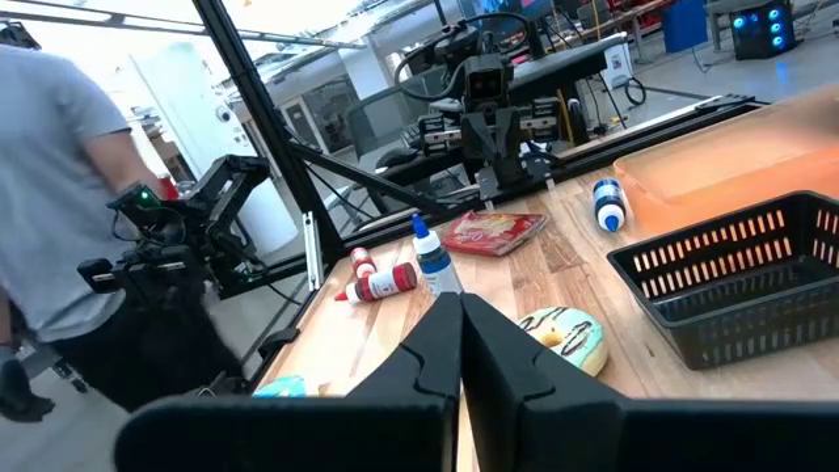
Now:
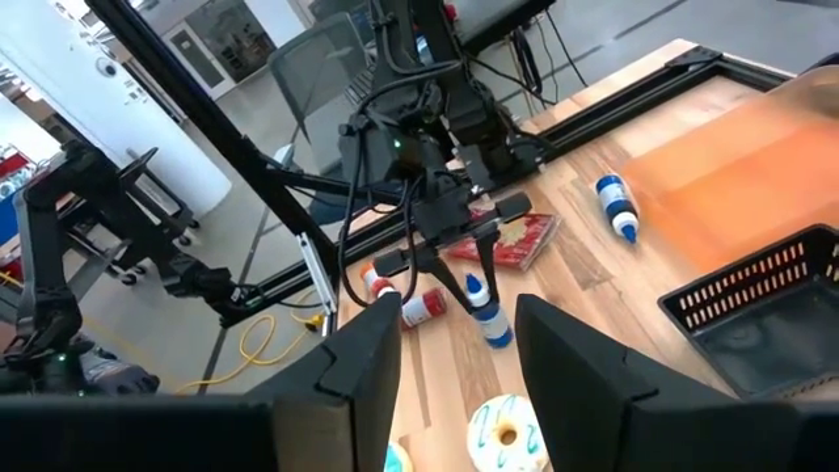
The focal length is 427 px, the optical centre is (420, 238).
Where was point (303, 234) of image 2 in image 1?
[310, 213]
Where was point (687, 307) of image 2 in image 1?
[643, 269]
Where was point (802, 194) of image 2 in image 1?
hidden
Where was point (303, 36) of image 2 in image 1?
[384, 92]
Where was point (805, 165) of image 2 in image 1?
[819, 174]
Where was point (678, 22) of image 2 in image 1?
hidden
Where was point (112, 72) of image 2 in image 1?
[226, 118]
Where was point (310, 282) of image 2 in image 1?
[308, 268]
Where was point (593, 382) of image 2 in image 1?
on the gripper
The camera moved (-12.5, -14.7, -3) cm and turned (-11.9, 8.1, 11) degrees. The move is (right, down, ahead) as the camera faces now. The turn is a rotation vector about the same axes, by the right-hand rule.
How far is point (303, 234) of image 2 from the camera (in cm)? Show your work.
In image 1: (310, 213)
Lens distortion: small
Without the rotation = (310, 213) rotated by (11.9, -8.1, -11) degrees = (226, 148)
Parallax in y = 148 − 234 = -86 px
Pixels from centre = 148 − 238 = -90 px
Depth = (focal length × move down − pixels from centre × move ahead) / parallax = (427 × (-14.7) − (-90) × (-3)) / (-86) = (-6276.9 − 270) / (-86) = -6546.9 / (-86) = 76.1 cm
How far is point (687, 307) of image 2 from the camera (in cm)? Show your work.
In image 1: (643, 269)
Lens distortion: small
Without the rotation = (643, 269) rotated by (11.9, -8.1, -11) degrees = (567, 145)
Parallax in y = 145 − 307 = -162 px
Pixels from centre = 145 − 238 = -93 px
Depth = (focal length × move down − pixels from centre × move ahead) / parallax = (427 × (-14.7) − (-93) × (-3)) / (-162) = (-6276.9 − 279) / (-162) = -6555.9 / (-162) = 40.5 cm
